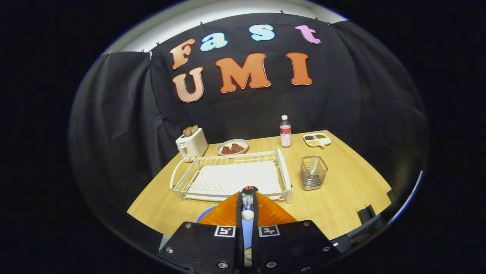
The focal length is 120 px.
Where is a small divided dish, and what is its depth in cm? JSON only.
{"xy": [316, 142], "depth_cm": 60.4}
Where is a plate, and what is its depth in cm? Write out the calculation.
Location: (240, 142)
Endpoints: (216, 149), (248, 144)
Size in the image = √((248 - 216)² + (149 - 144)²) = 32 px
Actual size ≈ 19.5 cm
Distance = focal length · actual size / size in the image = 120 · 19.5 / 32 = 73.1 cm
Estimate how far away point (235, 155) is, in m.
0.544
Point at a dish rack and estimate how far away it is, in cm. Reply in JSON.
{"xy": [216, 176], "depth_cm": 51.2}
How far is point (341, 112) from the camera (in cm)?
70.6
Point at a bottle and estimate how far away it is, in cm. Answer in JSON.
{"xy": [286, 141], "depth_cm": 62.8}
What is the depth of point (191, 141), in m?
0.618
